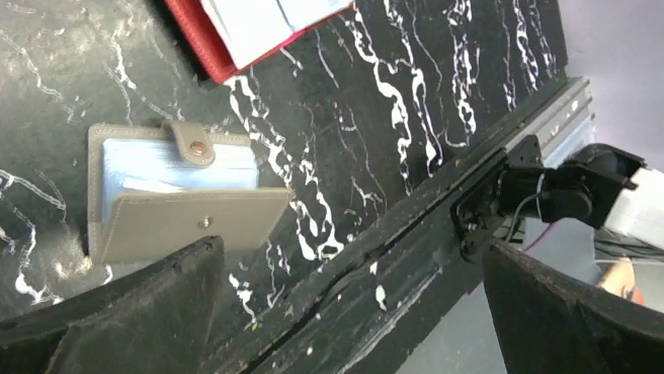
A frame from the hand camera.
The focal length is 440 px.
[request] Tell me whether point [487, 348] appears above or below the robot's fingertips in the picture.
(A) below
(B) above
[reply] (A) below
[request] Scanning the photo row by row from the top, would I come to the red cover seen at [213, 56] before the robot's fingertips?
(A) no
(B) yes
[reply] (B) yes
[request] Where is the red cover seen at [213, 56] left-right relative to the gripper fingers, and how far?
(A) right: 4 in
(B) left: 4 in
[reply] (B) left: 4 in
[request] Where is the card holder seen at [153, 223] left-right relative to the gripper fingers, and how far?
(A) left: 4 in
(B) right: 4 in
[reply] (A) left: 4 in
